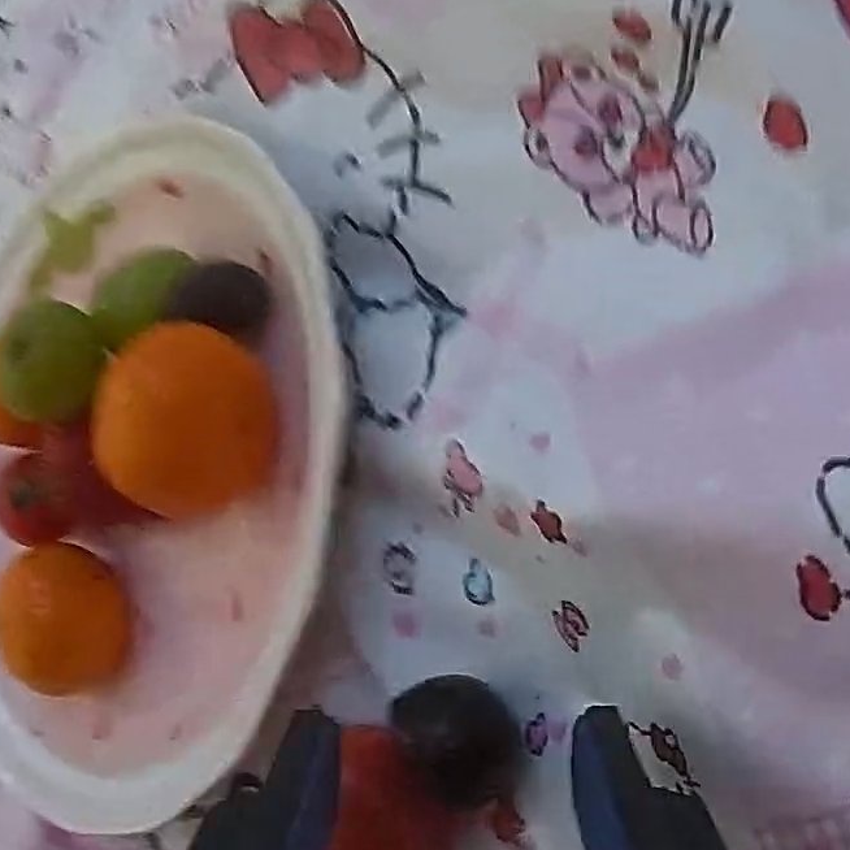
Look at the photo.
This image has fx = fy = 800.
Does moving the dark grape at <462, 734> leftward, as the camera sees it, eat into the gap between it and the tomato at <35, 506>? yes
Pulled directly away from the camera, would the dark grape at <462, 734> lead the way ahead of the tomato at <35, 506>? no
If the photo is rotated 90 degrees clockwise, which ends up farther right: the tomato at <35, 506> or the dark grape at <462, 734>? the tomato
If a zoomed-in crop is centered on the dark grape at <462, 734> and I want it on the tomato at <35, 506> instead, which way do I slide the crop, left or right? left
